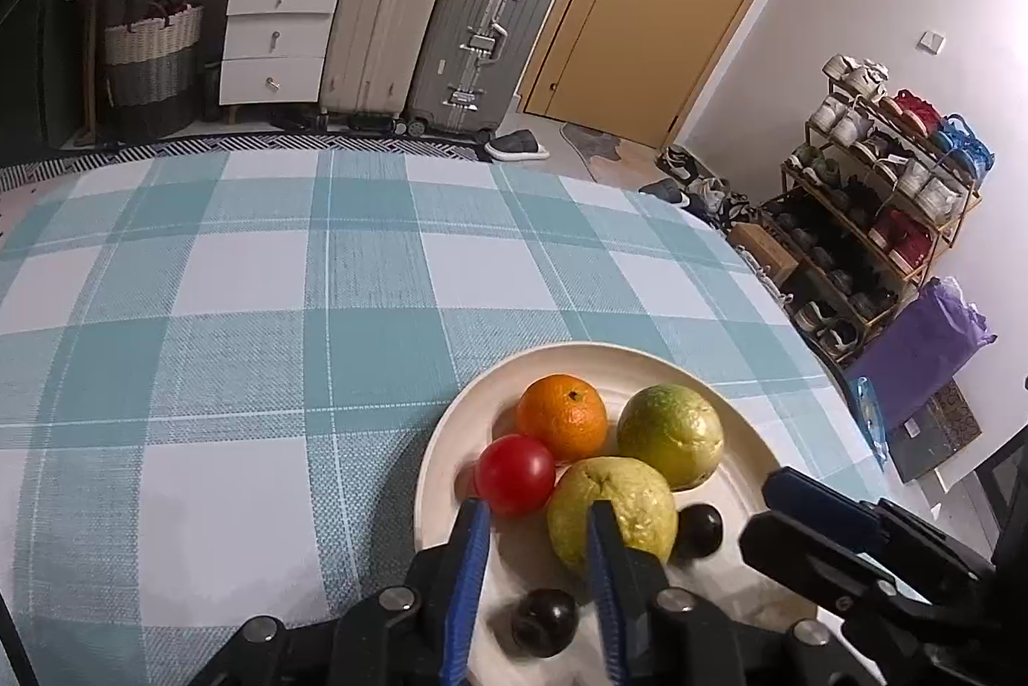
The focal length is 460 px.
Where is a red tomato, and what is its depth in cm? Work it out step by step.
Position in the image: (516, 469)
Edge pixels: (491, 444), (541, 506)
Span in pixels = sqrt((541 - 491)**2 + (506 - 444)**2) = 80 px
Physical span ~ 3.0 cm
Depth = focal length * physical span / span in pixels = 460 * 3.0 / 80 = 17.2 cm
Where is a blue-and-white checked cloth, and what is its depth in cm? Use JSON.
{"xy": [210, 361], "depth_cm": 17.3}
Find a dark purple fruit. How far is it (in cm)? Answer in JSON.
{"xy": [545, 617], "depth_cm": 13.9}
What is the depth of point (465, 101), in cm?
127.1
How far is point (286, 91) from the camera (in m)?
1.038
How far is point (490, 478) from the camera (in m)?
0.166
